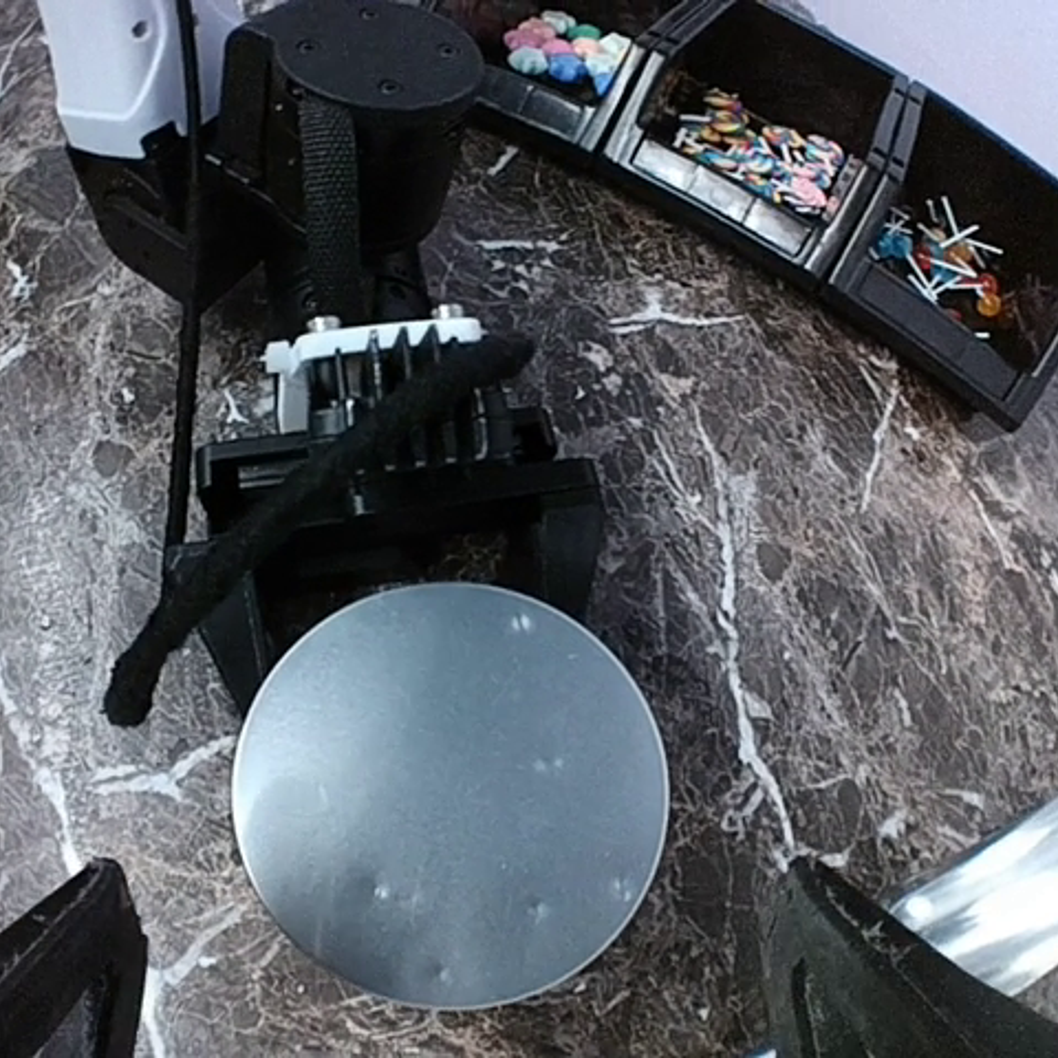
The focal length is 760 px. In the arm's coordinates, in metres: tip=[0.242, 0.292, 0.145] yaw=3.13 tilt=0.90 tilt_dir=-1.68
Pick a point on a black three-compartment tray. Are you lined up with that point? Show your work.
Black three-compartment tray: pixel (664, 60)
Going straight down, the gripper lands at: (430, 902)
Offset right in the picture ≈ 0.107 m
Offset up in the picture ≈ 0.329 m
Picture right, in the arm's axes = (cos(yaw), sin(yaw)) = (cos(3.13), sin(3.13)) = (-1.000, 0.012)
Picture up, in the arm's axes = (-sin(yaw), cos(yaw)) = (-0.012, -1.000)
Move = offset right · picture right + offset up · picture up = 0.107 · (-1.000, 0.012) + 0.329 · (-0.012, -1.000) = (-0.111, -0.328) m
Goal = tip + move = (0.242, 0.292) + (-0.111, -0.328) = (0.131, -0.036) m
Distance to move = √((-0.111)² + (-0.328)²) = 0.346 m
Lined up (within 0.02 m)? 0.346 ≥ 0.02, so no
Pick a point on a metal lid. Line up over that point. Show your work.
Metal lid: pixel (450, 776)
Going straight down, the gripper lands at: (430, 902)
Offset right in the picture ≈ 0.004 m
Offset up in the picture ≈ 0.024 m
Picture right, in the arm's axes = (cos(yaw), sin(yaw)) = (cos(3.13), sin(3.13)) = (-1.000, 0.012)
Picture up, in the arm's axes = (-sin(yaw), cos(yaw)) = (-0.012, -1.000)
Move = offset right · picture right + offset up · picture up = 0.004 · (-1.000, 0.012) + 0.024 · (-0.012, -1.000) = (-0.004, -0.024) m
Goal = tip + move = (0.242, 0.292) + (-0.004, -0.024) = (0.238, 0.268) m
Distance to move = √((-0.004)² + (-0.024)²) = 0.024 m
Lined up to begin with (within 0.02 m)? 0.024 ≥ 0.02, so no
